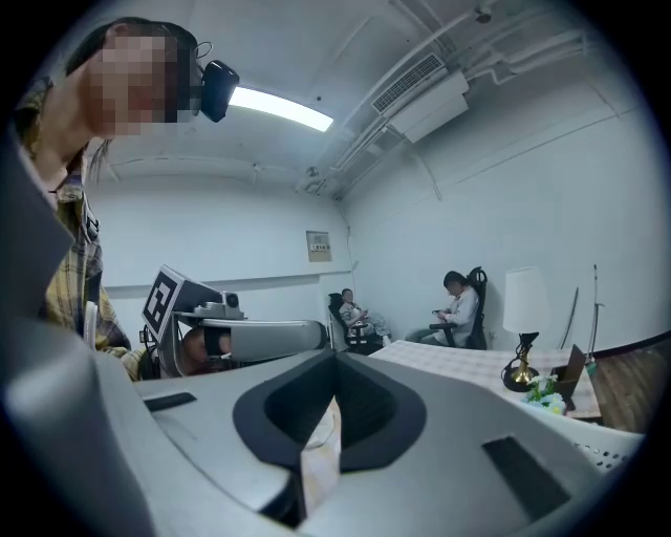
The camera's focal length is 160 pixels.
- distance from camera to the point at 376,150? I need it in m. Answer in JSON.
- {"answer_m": 1.74}
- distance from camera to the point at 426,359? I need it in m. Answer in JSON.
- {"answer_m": 0.61}
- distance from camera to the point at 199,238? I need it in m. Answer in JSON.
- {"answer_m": 1.49}
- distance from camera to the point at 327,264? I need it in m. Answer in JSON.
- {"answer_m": 2.35}
